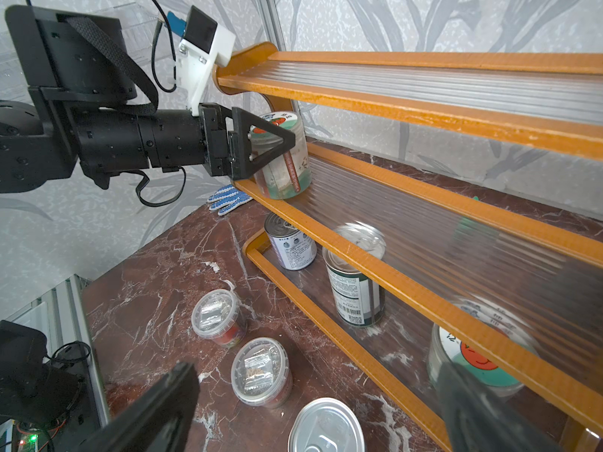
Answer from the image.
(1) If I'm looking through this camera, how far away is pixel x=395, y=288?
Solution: 22.8 centimeters
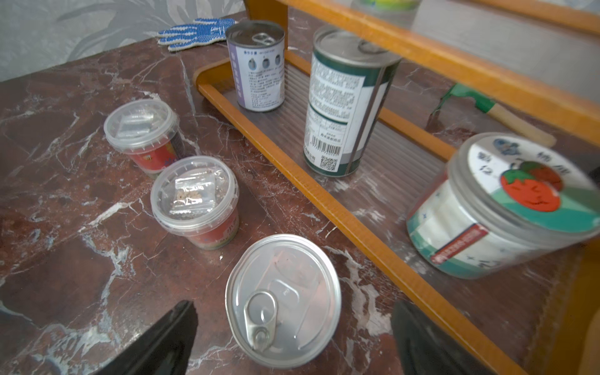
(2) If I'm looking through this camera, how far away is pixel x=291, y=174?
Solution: 24.1 centimeters
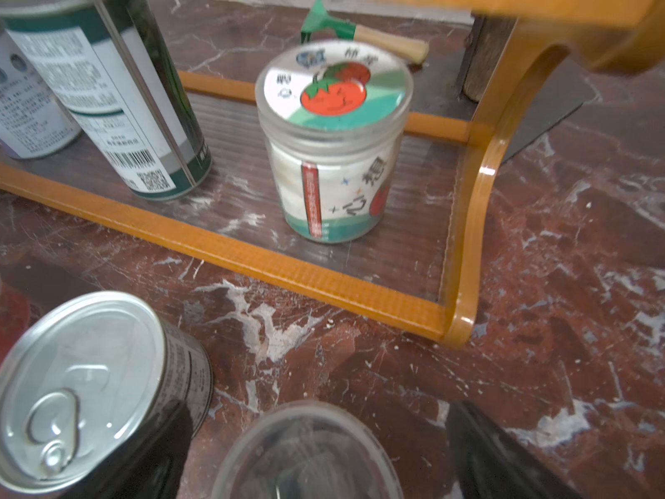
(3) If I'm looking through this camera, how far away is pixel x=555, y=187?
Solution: 25.2 centimeters
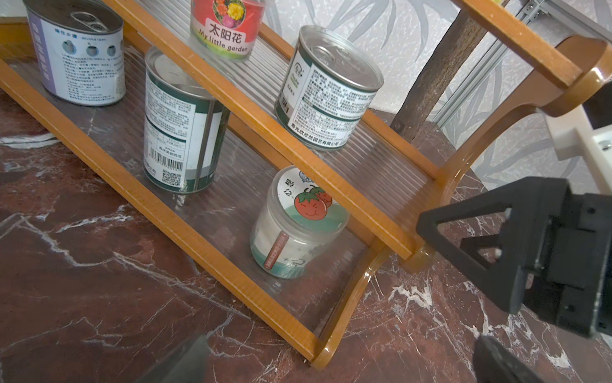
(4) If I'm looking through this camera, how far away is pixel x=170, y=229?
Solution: 28.4 centimeters
